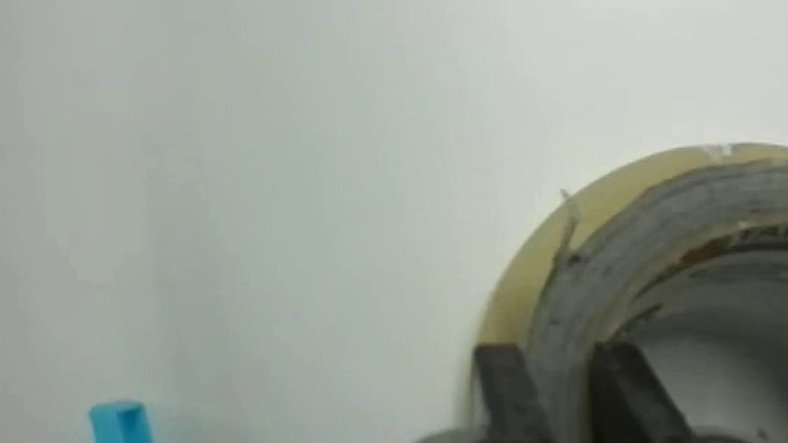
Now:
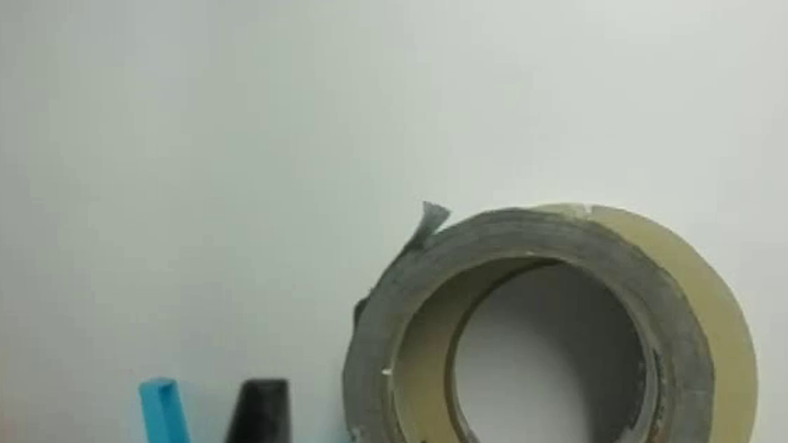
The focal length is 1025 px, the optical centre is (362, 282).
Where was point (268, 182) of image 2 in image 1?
[267, 119]
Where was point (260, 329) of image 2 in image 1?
[262, 325]
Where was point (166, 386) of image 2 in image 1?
[130, 411]
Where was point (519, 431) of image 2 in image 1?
out of view
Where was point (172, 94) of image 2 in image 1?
[129, 4]
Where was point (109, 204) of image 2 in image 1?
[45, 160]
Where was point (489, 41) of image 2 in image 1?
out of view
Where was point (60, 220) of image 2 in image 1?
out of view
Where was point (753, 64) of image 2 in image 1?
out of view
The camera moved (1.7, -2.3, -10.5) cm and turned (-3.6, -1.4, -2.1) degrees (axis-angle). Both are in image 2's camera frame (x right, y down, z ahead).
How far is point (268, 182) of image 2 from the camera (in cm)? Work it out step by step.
Same point in image 1: (267, 119)
Lens distortion: small
Without the rotation = (267, 119) rotated by (3.6, 1.4, 2.1) degrees = (298, 50)
Shift in y = 50 − 182 = -132 px
Pixels from centre = 50 − 282 = -232 px
Depth = (focal length × move down − pixels from centre × move ahead) ÷ shift = (1025 × (-2.3) − (-232) × (-10.5)) ÷ (-132) = (-2357.5 − 2436) ÷ (-132) = -4793.5 ÷ (-132) = 36.3 cm
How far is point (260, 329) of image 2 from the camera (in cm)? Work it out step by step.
Same point in image 1: (262, 325)
Lens distortion: small
Without the rotation = (262, 325) rotated by (3.6, 1.4, 2.1) degrees = (287, 257)
Shift in y = 257 − 329 = -72 px
Pixels from centre = 257 − 282 = -25 px
Depth = (focal length × move down − pixels from centre × move ahead) ÷ shift = (1025 × (-2.3) − (-25) × (-10.5)) ÷ (-72) = (-2357.5 − 262.5) ÷ (-72) = -2620 ÷ (-72) = 36.4 cm
